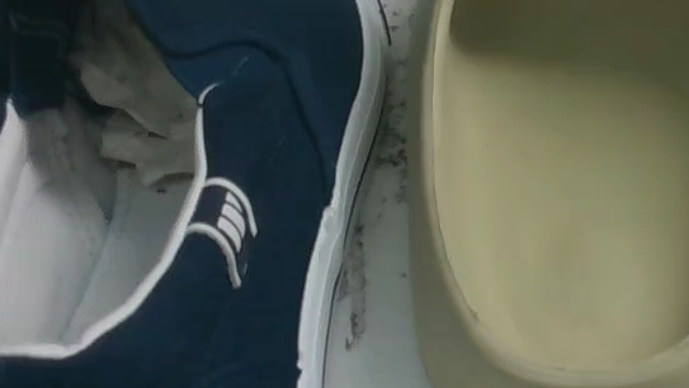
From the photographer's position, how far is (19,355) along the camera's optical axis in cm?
21.6

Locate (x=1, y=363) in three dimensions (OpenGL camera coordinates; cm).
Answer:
(-6.0, -3.0, -21.6)

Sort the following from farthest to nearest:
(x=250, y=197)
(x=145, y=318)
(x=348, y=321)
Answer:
1. (x=348, y=321)
2. (x=250, y=197)
3. (x=145, y=318)

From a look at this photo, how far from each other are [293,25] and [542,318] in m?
0.099

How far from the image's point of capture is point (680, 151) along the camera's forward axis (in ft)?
0.968

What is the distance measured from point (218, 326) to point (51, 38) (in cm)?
10.3

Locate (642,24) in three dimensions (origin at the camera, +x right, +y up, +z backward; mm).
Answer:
(86, 50, -329)

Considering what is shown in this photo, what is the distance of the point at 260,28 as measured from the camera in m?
0.292

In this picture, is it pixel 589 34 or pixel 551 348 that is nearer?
pixel 551 348

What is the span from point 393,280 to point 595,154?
6.5cm

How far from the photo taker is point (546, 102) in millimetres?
322

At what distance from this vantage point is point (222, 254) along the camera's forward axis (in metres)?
0.240

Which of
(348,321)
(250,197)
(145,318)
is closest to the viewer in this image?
(145,318)

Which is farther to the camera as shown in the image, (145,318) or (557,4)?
(557,4)

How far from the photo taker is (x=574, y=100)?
0.321 meters

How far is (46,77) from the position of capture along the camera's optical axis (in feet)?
0.994

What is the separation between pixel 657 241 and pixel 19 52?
160mm

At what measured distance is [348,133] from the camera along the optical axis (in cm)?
31.3

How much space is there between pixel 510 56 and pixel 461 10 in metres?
0.020

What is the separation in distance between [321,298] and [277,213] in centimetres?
2.7

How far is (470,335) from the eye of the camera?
0.259 m

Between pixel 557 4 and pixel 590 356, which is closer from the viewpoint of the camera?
pixel 590 356

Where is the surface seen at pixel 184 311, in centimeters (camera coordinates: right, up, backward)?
(-3.0, -2.3, -22.9)
